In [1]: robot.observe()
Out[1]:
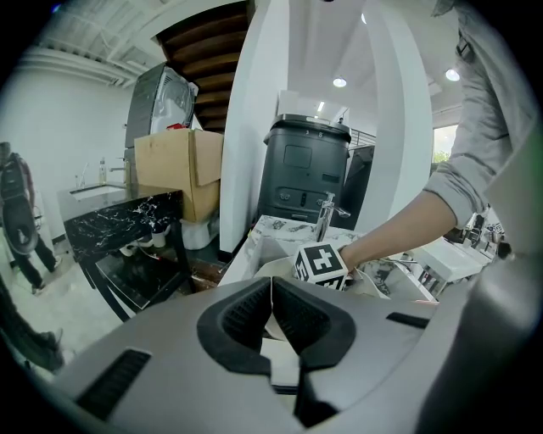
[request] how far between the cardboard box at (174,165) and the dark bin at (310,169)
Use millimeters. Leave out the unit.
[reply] 755
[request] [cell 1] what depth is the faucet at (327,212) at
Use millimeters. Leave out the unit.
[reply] 417
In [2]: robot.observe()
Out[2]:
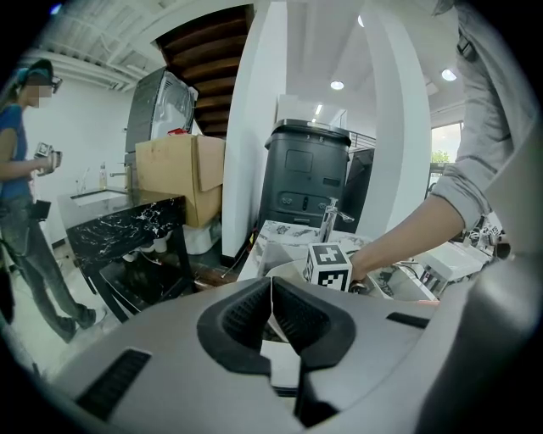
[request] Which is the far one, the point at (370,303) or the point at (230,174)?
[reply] point at (230,174)
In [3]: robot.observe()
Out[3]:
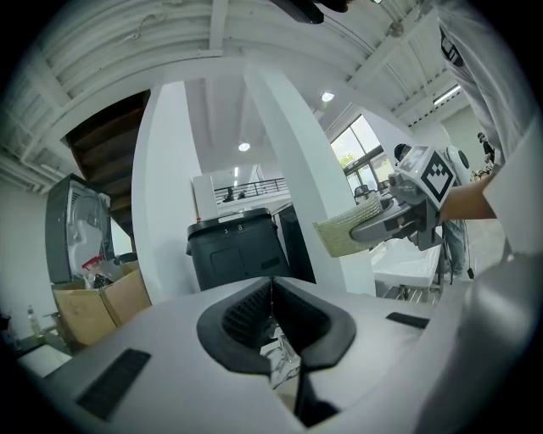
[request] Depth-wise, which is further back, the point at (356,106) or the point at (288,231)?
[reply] point at (356,106)
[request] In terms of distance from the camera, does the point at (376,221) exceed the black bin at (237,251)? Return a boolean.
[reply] false
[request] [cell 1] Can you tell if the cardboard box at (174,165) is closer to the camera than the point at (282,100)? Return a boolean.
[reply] true
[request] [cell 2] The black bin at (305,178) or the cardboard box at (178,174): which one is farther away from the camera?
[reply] black bin
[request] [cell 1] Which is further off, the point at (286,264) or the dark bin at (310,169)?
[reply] dark bin at (310,169)
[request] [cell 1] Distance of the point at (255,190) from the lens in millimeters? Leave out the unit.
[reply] 1228
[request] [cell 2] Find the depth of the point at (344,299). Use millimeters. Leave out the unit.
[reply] 63
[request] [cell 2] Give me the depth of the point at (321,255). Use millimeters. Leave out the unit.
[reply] 216
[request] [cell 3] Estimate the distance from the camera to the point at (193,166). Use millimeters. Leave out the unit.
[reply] 2267
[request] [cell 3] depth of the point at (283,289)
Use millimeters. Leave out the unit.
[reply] 88
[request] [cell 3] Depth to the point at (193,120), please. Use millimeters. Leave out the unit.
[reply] 3444
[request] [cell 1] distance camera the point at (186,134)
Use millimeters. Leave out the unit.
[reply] 451
